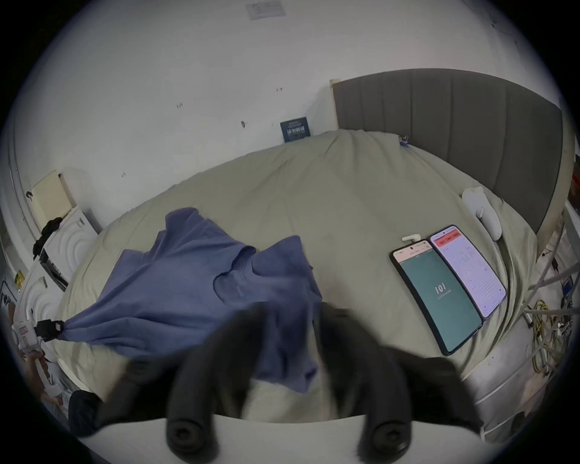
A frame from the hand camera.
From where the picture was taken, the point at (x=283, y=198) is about 0.393 meters away.
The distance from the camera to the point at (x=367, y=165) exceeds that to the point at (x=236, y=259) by 0.157 meters.
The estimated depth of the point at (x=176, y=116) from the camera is 0.748 meters.
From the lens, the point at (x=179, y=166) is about 0.947 meters away.
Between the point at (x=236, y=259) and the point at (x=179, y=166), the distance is 1.066 meters.
